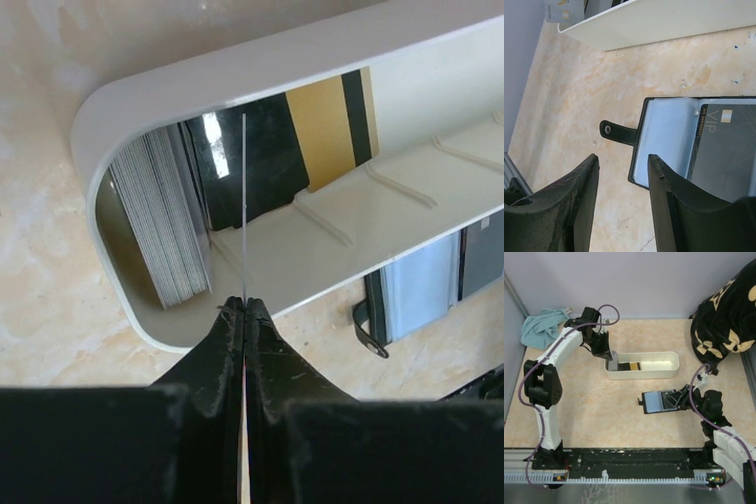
farther of the thin credit card near (244, 199) and point (67, 111) ... the thin credit card near (244, 199)
farther from camera (point (237, 383) vs point (295, 339)) ... point (295, 339)
the white tray near (108, 115) depth estimate ... 16.0 centimetres
point (442, 21) depth (from camera) ... 18.3 centimetres
point (352, 274) camera depth ... 21.4 centimetres
point (35, 413) distance from lens ... 3.3 centimetres
point (365, 365) depth ... 40.6 centimetres
